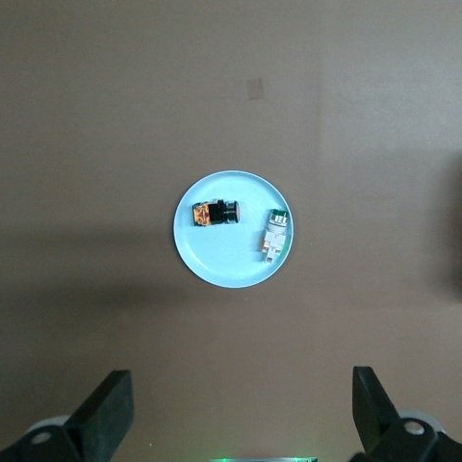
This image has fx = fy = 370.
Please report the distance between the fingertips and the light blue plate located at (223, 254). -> 43.5 cm in a straight line.
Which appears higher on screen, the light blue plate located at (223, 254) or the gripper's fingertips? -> The light blue plate located at (223, 254) is higher in the image.
